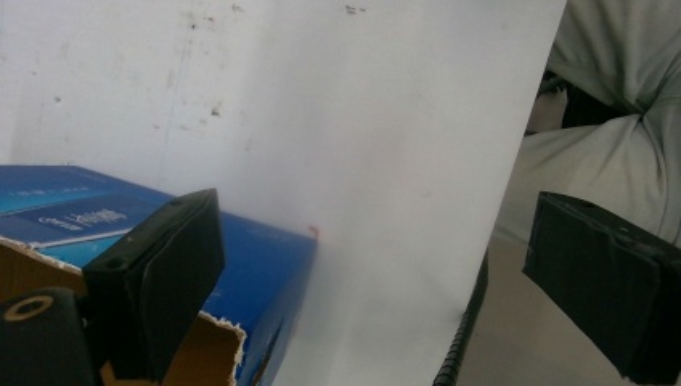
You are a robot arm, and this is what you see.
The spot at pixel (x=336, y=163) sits 30.0 centimetres from the camera.
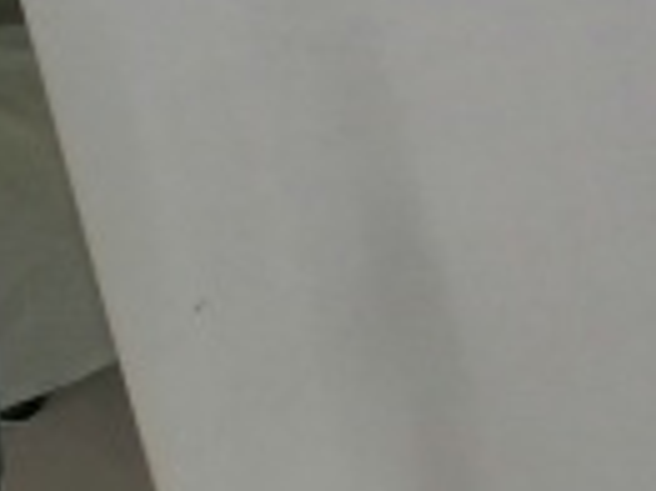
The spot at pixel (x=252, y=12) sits 24.4 centimetres from the camera.
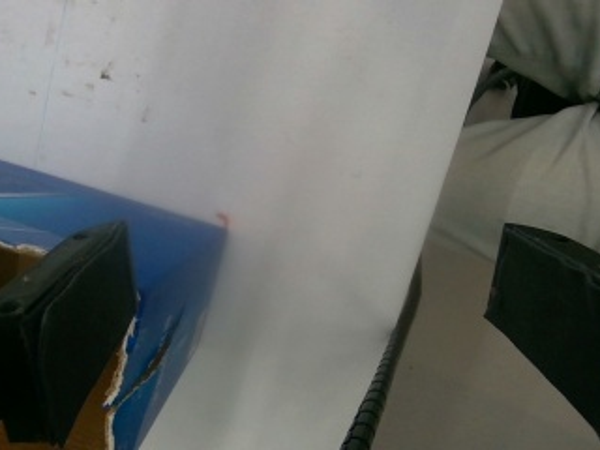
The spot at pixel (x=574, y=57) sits 44.3 centimetres from the camera.
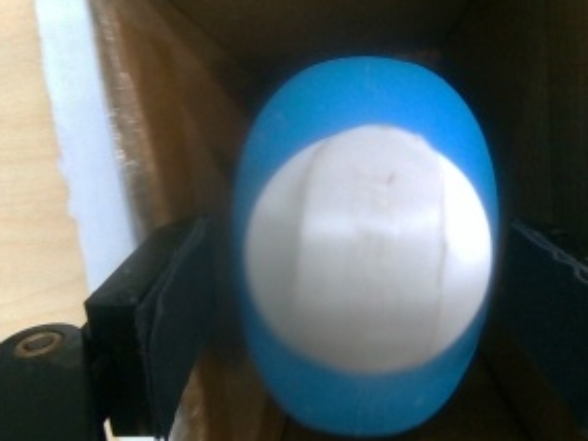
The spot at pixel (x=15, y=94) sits 28.5 centimetres from the camera.
